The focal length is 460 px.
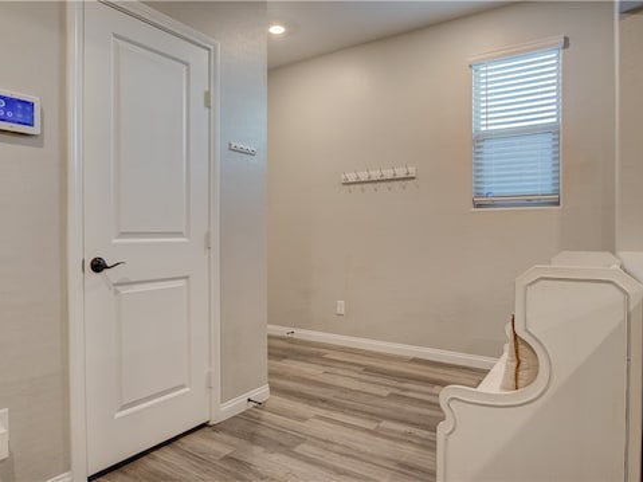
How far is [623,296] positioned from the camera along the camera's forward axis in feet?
3.80

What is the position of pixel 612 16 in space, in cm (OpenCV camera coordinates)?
(193, -150, 325)

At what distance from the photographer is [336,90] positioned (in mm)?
4379

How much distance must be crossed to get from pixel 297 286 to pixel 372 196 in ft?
3.99

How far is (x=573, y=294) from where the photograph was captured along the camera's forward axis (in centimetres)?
118

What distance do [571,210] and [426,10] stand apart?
6.03 feet

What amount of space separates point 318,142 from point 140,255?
2756 mm

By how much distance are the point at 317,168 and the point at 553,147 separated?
2003mm

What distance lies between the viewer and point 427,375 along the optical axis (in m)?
3.50

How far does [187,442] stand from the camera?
2264 millimetres

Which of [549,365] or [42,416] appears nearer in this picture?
[549,365]

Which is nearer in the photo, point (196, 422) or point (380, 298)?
point (196, 422)

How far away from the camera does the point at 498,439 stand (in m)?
1.25

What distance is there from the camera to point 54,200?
68.3 inches

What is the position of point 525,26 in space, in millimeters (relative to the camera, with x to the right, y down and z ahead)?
(1492, -1584, 3527)

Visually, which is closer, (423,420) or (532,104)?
(423,420)

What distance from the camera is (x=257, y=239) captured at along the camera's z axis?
2820 millimetres

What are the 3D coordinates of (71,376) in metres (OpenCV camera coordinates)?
(-1.02, 0.56, 1.79)

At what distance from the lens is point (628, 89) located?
269 cm

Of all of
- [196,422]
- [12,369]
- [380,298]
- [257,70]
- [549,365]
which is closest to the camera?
[549,365]

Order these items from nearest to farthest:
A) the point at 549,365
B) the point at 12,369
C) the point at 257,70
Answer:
the point at 549,365, the point at 12,369, the point at 257,70

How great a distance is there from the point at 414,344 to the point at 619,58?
2450 millimetres

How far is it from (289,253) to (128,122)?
2829mm
